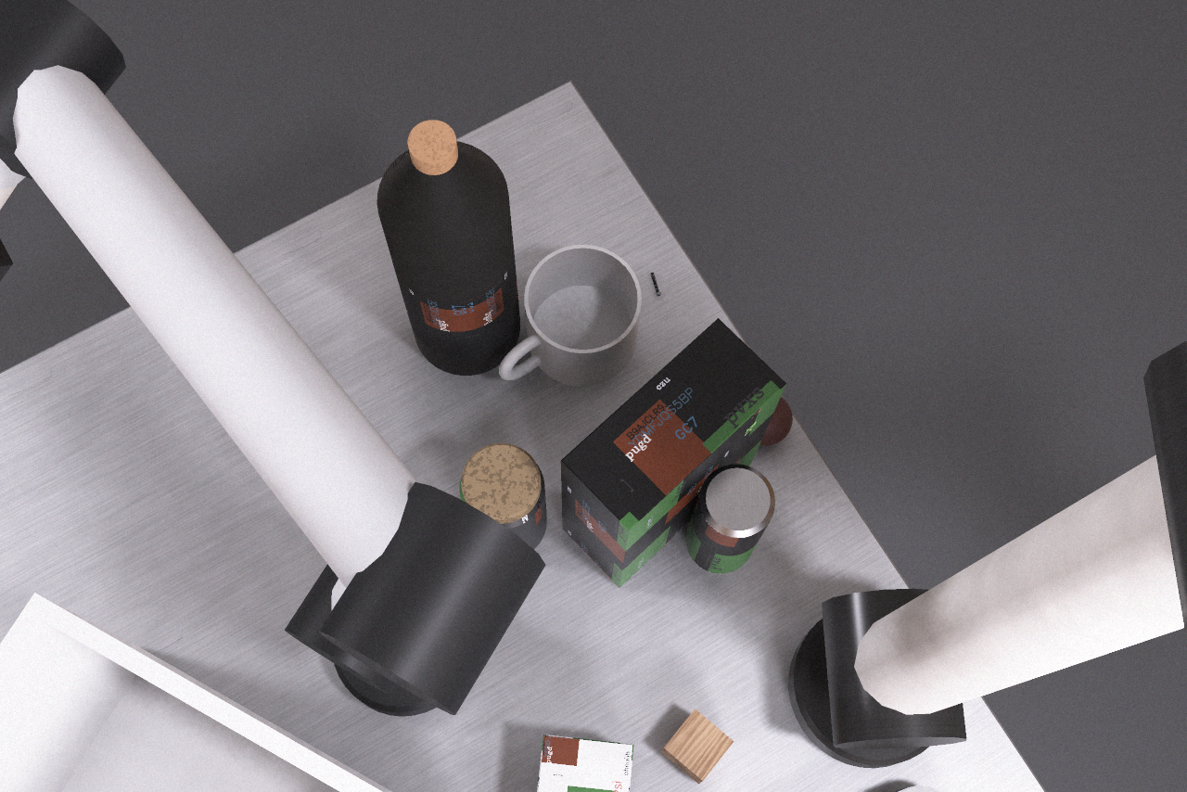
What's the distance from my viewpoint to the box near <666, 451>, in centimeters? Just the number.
93.2
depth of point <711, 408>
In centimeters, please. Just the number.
94.2
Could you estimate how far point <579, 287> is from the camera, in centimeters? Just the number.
117.8
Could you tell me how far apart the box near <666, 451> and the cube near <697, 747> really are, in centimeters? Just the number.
24.1
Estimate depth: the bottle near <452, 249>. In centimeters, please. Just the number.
93.1
